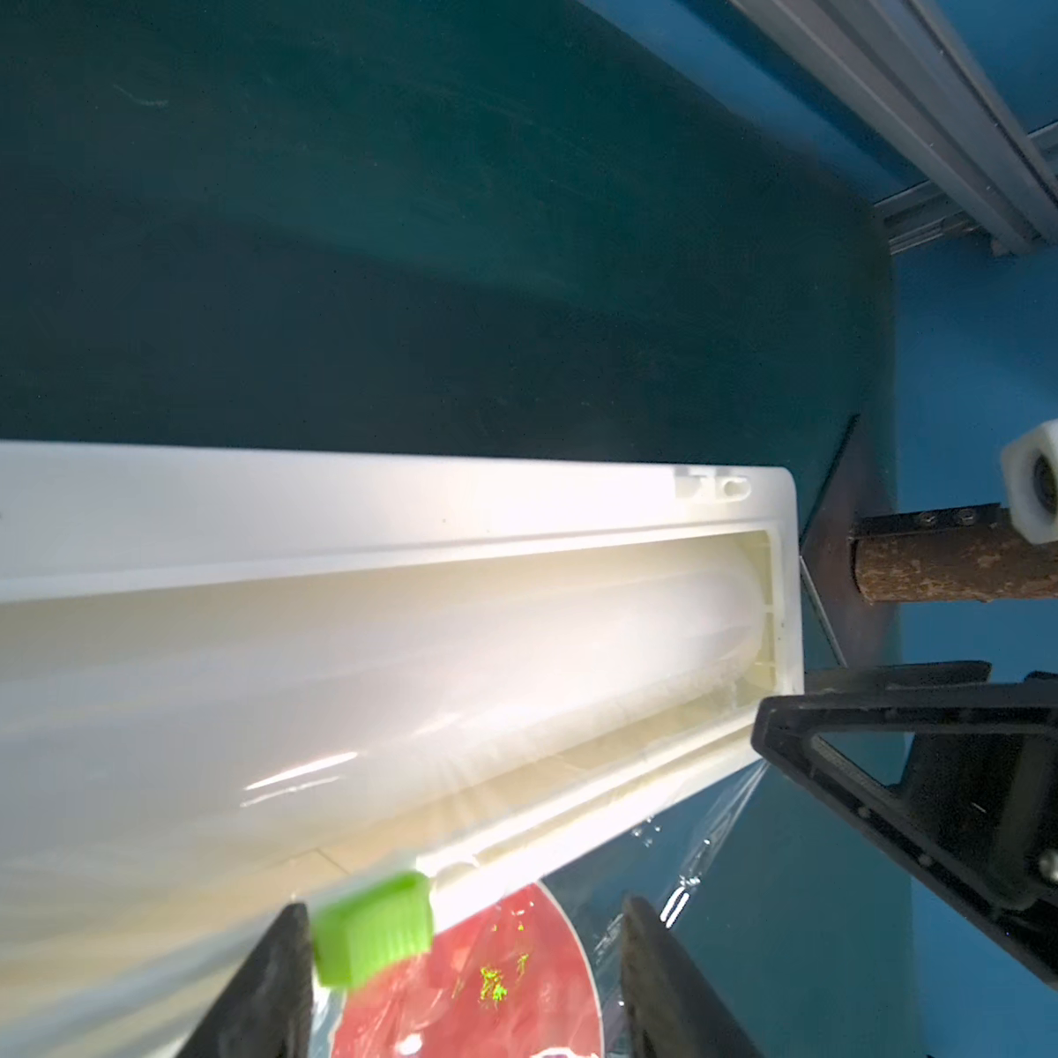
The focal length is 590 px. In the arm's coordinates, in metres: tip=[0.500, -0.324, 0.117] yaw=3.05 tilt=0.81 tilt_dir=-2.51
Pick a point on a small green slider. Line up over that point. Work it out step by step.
Small green slider: at (370, 931)
Where the gripper would land: (265, 757)
Error right in the image ≈ -0.008 m (measured parallel to the ground, though from here the point appears right of the landing spot)
Error up in the image ≈ -0.012 m
Image right, in the arm's axes = (cos(yaw), sin(yaw)) = (cos(3.05), sin(3.05)) = (-0.996, 0.091)
Image up, in the arm's axes = (-sin(yaw), cos(yaw)) = (-0.091, -0.996)
Move = error right × image right + error up × image up = -0.008 × (-0.996, 0.091) + (-0.012) × (-0.091, -0.996) = (0.009, 0.011) m
Goal = tip + move = (0.500, -0.324) + (0.009, 0.011) = (0.509, -0.313) m
Length of the move = √(0.009² + 0.011²) = 0.014 m
Lined up before the move (within 0.02 m)? 0.014 < 0.02, so yes
